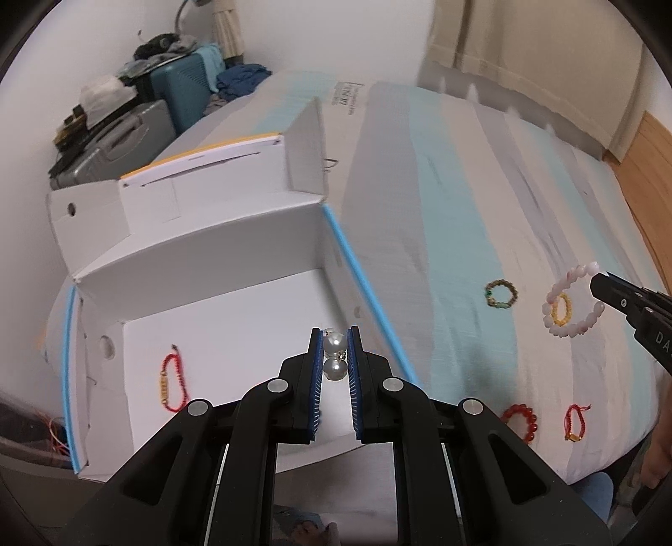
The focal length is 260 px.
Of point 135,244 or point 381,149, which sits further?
point 381,149

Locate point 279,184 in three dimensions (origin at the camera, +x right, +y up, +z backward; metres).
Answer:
(-0.105, 0.175, -0.463)

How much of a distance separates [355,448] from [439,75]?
4.243ft

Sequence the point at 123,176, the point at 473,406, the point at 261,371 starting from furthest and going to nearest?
the point at 123,176, the point at 261,371, the point at 473,406

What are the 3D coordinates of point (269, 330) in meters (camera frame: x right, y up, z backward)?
(-0.081, -0.068, -0.311)

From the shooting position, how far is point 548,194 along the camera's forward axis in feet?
1.82

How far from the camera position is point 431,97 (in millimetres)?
821

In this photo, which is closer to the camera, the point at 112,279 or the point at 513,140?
the point at 112,279

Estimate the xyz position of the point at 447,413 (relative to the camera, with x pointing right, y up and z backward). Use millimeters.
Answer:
(35, -42, -66)

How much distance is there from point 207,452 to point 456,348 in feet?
1.07

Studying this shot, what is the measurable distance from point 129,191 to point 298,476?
0.54 metres

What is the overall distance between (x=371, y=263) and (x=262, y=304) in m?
0.17

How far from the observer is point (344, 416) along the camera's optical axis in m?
0.26

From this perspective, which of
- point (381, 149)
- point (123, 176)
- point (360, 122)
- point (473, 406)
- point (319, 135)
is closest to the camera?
point (473, 406)

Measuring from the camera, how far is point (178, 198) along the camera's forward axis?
0.41m

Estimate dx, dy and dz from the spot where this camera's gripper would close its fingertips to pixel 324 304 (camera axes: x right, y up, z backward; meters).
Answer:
(-0.013, -0.002, -0.205)

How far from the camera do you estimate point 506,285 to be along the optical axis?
35.7cm

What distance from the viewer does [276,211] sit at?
0.26 meters

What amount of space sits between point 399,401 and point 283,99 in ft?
3.25

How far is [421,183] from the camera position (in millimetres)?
510

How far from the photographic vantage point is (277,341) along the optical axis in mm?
304

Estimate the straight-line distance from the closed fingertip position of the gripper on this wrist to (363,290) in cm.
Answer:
9.4

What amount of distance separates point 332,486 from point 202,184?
510 mm

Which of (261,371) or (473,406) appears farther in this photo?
(261,371)

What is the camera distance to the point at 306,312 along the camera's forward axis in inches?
12.91

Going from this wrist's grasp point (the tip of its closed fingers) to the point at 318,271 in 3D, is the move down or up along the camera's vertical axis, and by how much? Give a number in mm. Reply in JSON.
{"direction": "up", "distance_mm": 41}

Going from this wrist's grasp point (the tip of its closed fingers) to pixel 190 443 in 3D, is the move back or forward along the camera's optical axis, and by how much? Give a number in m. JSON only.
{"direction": "back", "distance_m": 0.083}
